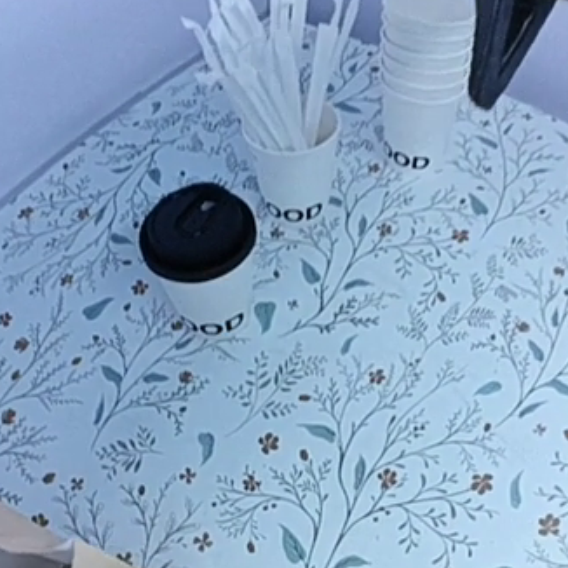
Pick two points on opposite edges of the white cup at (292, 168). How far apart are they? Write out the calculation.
True size ≈ 7.2 cm
Endpoints: (258, 178), (335, 157)
Size in the image = √((335 - 258)² + (178 - 157)²) = 80 px
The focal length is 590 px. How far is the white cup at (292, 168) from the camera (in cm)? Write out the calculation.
Depth = focal length × true size / size in the image = 590 × 7.2 / 80 = 53.1 cm
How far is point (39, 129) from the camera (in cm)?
64.0
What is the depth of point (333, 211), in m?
0.592
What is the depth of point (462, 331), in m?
0.509
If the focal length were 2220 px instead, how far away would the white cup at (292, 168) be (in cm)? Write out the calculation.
Depth = focal length × true size / size in the image = 2220 × 7.2 / 80 = 199.8 cm
